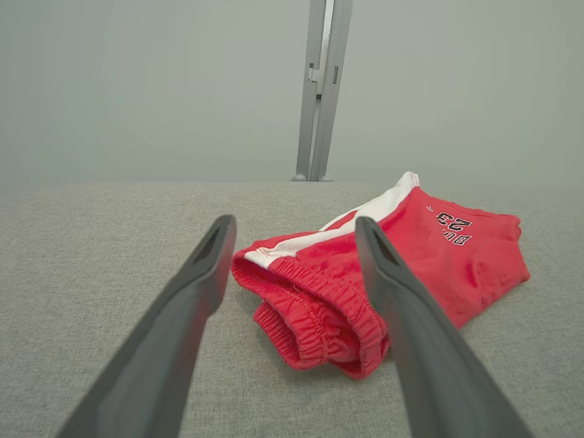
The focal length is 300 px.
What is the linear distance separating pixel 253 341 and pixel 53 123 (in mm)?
690

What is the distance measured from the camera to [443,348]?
0.207 feet

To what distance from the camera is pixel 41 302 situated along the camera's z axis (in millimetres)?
222

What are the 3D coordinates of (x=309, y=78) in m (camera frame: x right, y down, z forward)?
(0.038, -0.308, 0.638)

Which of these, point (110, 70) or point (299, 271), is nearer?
point (299, 271)

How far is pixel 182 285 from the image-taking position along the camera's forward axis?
73mm

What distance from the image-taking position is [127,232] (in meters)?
0.299

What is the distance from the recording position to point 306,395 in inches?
7.32

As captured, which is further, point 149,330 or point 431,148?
point 431,148

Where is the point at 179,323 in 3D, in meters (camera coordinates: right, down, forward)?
(-0.025, 0.023, 0.065)

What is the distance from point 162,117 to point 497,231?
2.101 feet

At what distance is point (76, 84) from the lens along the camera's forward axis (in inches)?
22.54

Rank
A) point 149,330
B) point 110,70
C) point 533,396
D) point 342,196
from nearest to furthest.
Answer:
point 149,330, point 533,396, point 342,196, point 110,70

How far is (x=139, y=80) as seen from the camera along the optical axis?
0.588 m

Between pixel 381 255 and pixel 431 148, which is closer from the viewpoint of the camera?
pixel 381 255

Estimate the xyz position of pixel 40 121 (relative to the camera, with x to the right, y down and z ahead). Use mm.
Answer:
(-536, -208, 598)

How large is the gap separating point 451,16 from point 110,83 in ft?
2.369

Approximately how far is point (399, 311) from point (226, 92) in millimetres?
649

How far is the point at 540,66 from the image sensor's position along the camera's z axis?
27.11 inches

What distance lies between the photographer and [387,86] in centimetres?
66.3

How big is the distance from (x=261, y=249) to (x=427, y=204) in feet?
0.748

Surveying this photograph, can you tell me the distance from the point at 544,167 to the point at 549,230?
26.00 inches

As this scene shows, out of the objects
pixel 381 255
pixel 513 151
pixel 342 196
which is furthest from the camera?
pixel 513 151
